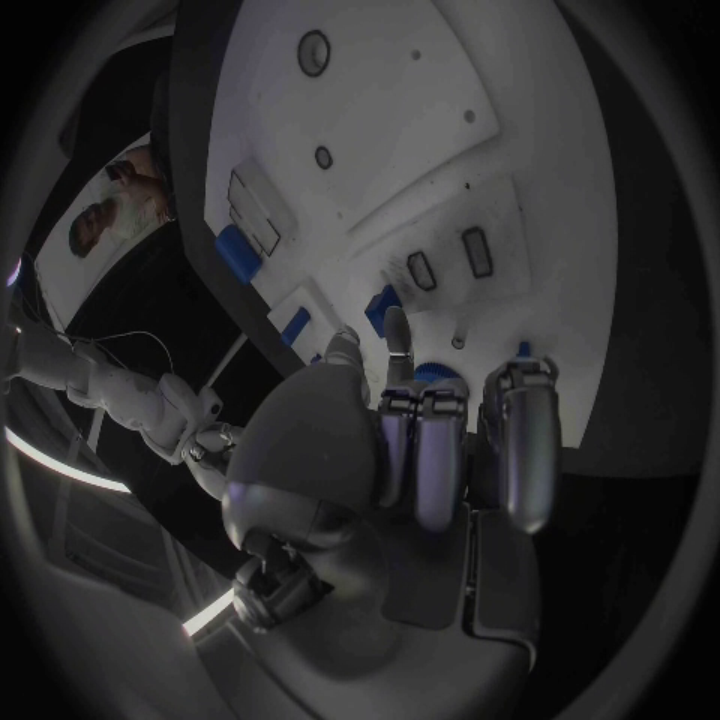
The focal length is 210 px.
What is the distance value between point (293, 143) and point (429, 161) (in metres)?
0.090

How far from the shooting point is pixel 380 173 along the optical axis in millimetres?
92

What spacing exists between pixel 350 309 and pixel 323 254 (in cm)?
5.3

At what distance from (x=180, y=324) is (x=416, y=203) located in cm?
150.9

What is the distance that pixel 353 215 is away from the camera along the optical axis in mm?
120

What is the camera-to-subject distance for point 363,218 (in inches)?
4.63

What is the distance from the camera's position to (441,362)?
0.182m

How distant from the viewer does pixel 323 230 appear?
0.495ft

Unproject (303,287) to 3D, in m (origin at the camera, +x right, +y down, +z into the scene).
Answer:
(-0.062, -0.061, 0.200)

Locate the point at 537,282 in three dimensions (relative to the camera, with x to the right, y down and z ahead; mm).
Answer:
(99, -36, 88)

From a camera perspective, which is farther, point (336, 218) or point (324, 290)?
point (324, 290)

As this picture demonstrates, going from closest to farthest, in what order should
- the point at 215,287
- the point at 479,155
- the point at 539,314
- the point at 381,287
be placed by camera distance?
the point at 479,155 < the point at 539,314 < the point at 381,287 < the point at 215,287

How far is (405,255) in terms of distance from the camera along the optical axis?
0.120m

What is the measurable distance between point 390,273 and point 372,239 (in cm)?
2.4

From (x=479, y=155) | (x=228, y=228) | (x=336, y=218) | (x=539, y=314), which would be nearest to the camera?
(x=479, y=155)

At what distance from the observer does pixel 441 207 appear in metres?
0.090

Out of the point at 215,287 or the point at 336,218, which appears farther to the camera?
the point at 215,287

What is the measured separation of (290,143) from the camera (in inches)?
3.94

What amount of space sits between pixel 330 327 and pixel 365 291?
0.236ft

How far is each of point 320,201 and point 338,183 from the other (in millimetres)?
30

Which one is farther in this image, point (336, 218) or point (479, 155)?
point (336, 218)

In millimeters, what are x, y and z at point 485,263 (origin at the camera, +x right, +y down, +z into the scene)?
(66, -43, 94)

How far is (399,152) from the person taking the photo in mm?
80
